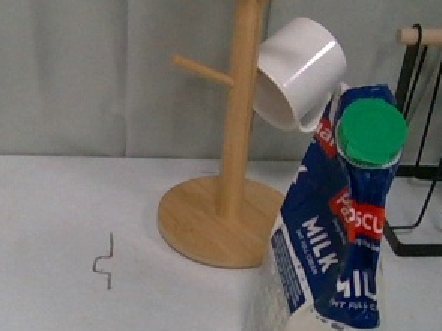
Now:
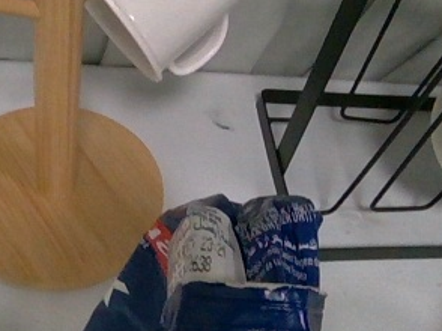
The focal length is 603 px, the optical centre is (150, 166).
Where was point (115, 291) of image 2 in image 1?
[299, 173]
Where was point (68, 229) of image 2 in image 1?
[241, 233]
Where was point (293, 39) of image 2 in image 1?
hidden
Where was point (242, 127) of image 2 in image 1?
hidden
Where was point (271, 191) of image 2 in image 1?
hidden
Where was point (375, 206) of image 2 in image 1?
out of view
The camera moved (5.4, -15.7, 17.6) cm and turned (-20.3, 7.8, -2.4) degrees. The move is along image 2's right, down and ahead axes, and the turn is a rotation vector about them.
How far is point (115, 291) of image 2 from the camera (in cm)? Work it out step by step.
In image 1: (299, 173)
Lens distortion: small
Corrected for the turn = (299, 173) rotated by (20.3, -7.8, 2.4) degrees = (224, -42)
Shift in y = -42 − 291 = -333 px
Pixels from centre = -42 − 166 = -208 px
Depth = (focal length × move down − pixels from centre × move ahead) / shift = (603 × (-15.7) − (-208) × 17.6) / (-333) = (-9467.1 − (-3660.8)) / (-333) = -5806.3 / (-333) = 17.4 cm
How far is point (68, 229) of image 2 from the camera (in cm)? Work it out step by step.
In image 1: (241, 233)
Lens distortion: small
Corrected for the turn = (241, 233) rotated by (20.3, -7.8, 2.4) degrees = (160, 18)
Shift in y = 18 − 229 = -211 px
Pixels from centre = 18 − 166 = -148 px
Depth = (focal length × move down − pixels from centre × move ahead) / shift = (603 × (-15.7) − (-148) × 17.6) / (-211) = (-9467.1 − (-2604.8)) / (-211) = -6862.3 / (-211) = 32.5 cm
